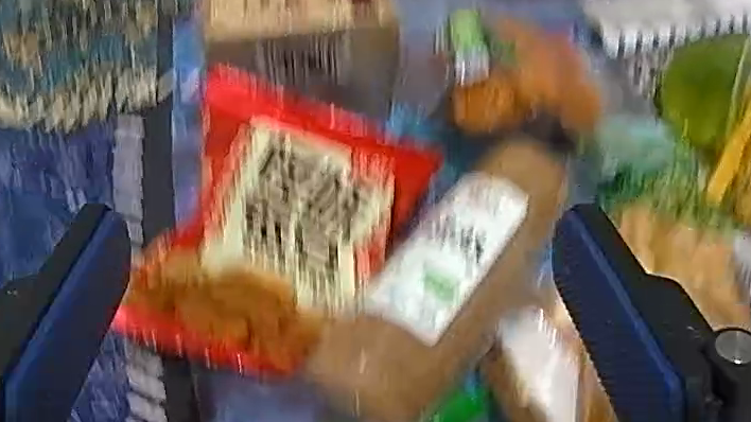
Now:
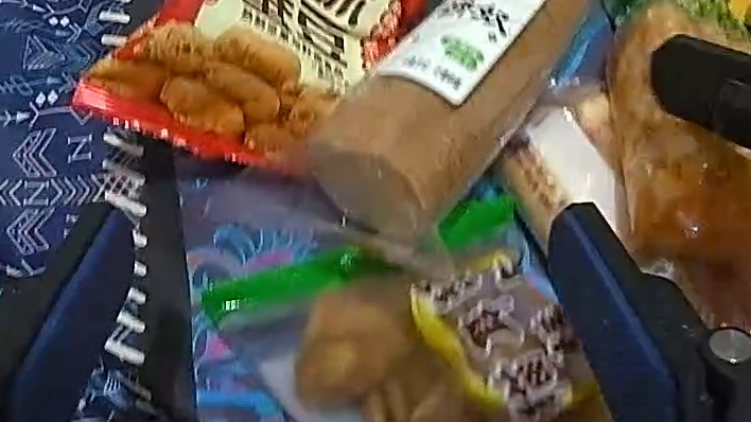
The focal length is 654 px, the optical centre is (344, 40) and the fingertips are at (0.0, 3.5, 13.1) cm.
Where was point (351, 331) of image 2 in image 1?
out of view
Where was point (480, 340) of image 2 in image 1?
out of view
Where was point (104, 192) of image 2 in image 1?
[127, 371]
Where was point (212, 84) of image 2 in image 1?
[219, 304]
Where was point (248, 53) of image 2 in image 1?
[249, 285]
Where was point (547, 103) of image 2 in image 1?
[523, 301]
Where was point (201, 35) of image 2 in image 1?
[207, 269]
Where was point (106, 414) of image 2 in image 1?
out of view
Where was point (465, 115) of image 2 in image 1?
[439, 348]
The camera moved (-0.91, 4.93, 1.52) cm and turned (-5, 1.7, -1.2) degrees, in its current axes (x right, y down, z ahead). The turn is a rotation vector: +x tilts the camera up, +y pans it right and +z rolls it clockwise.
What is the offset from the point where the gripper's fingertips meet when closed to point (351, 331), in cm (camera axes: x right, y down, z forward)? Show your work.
Match in image 1: out of view, so can't triangulate
Depth by eye: about 13.1 cm
Right of the camera: about 0.1 cm
Down from the camera: about 6.3 cm
Offset = (right, down, depth) - fingertips = (0.1, 6.3, 13.1) - (0.0, 3.5, 13.1) = (0.1, 2.8, 0.0) cm
Would closing now pinch that exact spot? no
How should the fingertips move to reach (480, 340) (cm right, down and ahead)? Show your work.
Match in image 1: out of view, so can't triangulate
Depth by eye: about 10.6 cm
Right of the camera: about 2.4 cm
Down from the camera: about 5.3 cm
Offset = (right, down, depth) - fingertips = (2.4, 5.3, 10.6) - (0.0, 3.5, 13.1) = (2.4, 1.8, -2.5) cm
Would closing now pinch that exact spot? maybe
